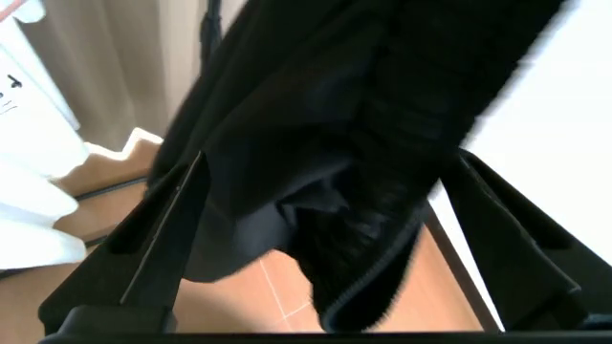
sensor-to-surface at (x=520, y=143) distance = 108 cm
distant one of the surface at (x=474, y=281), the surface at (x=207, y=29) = the surface at (x=474, y=281)
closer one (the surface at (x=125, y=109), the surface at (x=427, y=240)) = the surface at (x=125, y=109)
